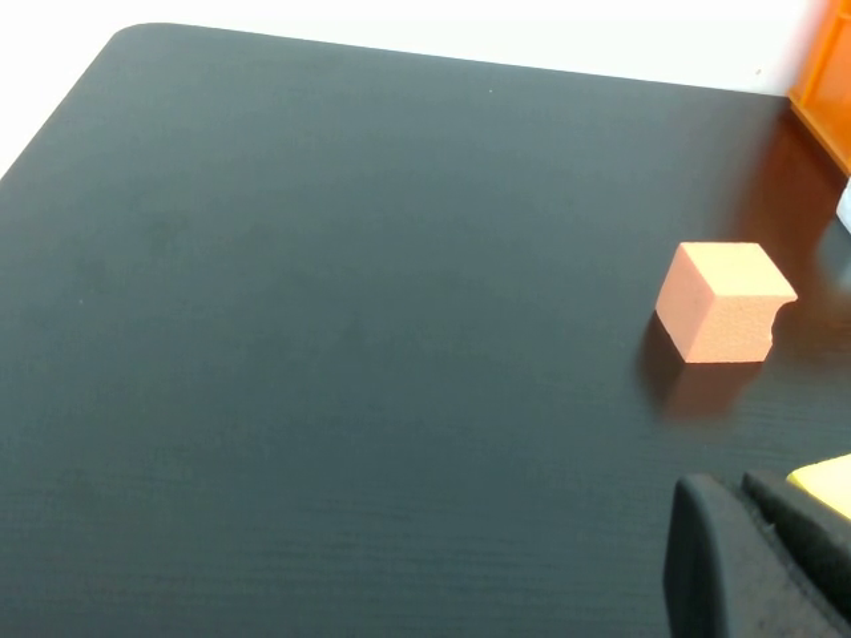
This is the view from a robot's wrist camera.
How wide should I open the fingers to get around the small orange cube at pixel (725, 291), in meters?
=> The real-world width of the small orange cube at pixel (725, 291) is close to 0.056 m.
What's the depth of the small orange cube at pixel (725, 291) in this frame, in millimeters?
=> In this image, the depth of the small orange cube at pixel (725, 291) is roughly 326 mm.
